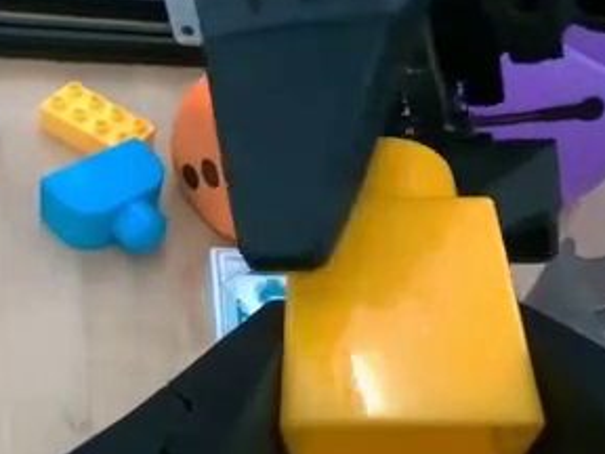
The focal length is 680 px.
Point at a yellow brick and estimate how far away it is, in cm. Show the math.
Pixel: (404, 341)
Opposite edges: (285, 331), (522, 327)
Span in the image = √((522 - 285)² + (331 - 327)²) = 237 px
True span ≈ 3.1 cm
Depth = focal length · true span / span in the image = 680 · 3.1 / 237 = 8.9 cm
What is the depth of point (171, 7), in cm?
50.4
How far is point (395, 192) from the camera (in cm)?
10.4
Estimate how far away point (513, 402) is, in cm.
8.2
